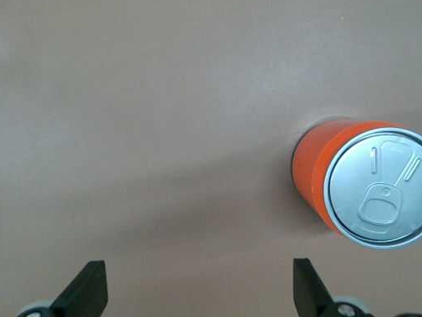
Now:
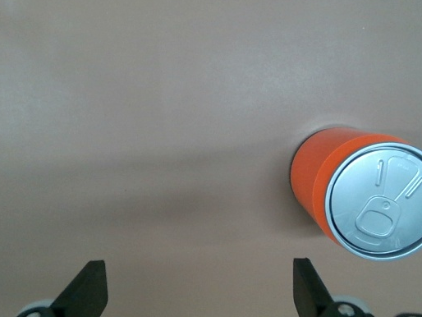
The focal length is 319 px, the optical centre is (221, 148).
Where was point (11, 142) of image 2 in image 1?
[19, 181]
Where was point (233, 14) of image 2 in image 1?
[212, 26]
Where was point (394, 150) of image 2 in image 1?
[386, 135]
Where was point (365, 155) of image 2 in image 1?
[358, 144]
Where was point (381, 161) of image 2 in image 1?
[374, 148]
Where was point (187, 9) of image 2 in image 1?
[167, 28]
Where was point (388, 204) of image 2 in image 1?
[389, 190]
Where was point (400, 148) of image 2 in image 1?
[392, 132]
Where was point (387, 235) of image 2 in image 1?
[392, 221]
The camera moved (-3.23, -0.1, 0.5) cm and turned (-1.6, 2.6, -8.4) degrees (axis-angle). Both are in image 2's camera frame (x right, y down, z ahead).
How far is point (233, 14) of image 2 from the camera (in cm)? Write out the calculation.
Same point in image 1: (212, 26)
Lens distortion: small
Without the rotation = (212, 26) rotated by (1.6, -2.6, 8.4) degrees = (216, 14)
Shift in x = 216 - 233 = -17 px
Pixels from centre = 216 - 221 = -5 px
Depth = (focal length * move right - pixels from centre * move ahead) / shift = (319 * (-3.23) - (-5) * 0.5) / (-17) = (-1030.37 - (-2.5)) / (-17) = -1027.87 / (-17) = 60.5 cm
